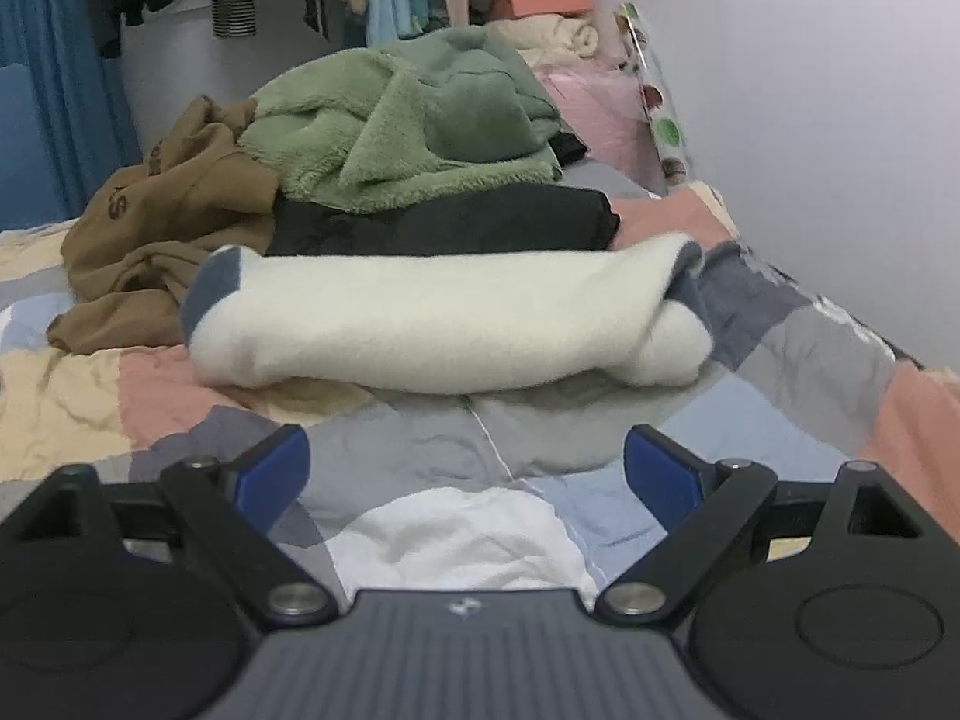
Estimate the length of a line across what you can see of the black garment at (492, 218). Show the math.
Physical span ≈ 48.1 cm
Edge pixels: (275, 226), (617, 214)
Apparent span = √((617 - 275)² + (226 - 214)²) = 342 px
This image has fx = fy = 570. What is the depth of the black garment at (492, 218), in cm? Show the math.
Distance = focal length × physical span / apparent span = 570 × 48.1 / 342 = 80.2 cm
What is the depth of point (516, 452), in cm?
48.5
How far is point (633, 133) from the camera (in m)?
2.126
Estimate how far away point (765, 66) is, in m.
1.616
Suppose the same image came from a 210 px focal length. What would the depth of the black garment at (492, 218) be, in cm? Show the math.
Distance = focal length × physical span / apparent span = 210 × 48.1 / 342 = 29.5 cm
